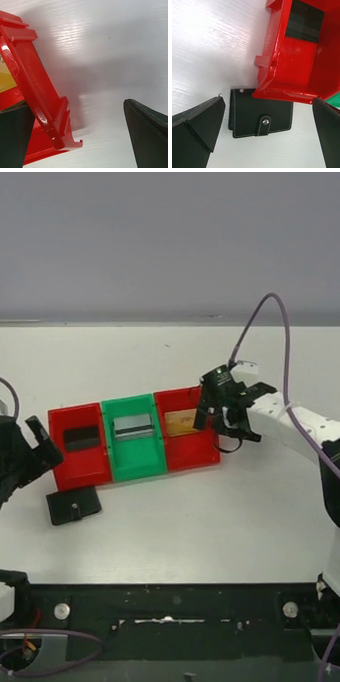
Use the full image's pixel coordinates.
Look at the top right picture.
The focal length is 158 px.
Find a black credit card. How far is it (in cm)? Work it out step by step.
Pixel: (303, 21)
Opposite edges: (301, 39), (308, 5)
Size in pixels = √((308 − 301)² + (39 − 5)²) = 35 px
Actual size ≈ 5.6 cm
Distance = focal length × actual size / size in pixels = 158 × 5.6 / 35 = 25.3 cm
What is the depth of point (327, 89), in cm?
24.4
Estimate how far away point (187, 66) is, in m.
0.22
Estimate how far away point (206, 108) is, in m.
0.11
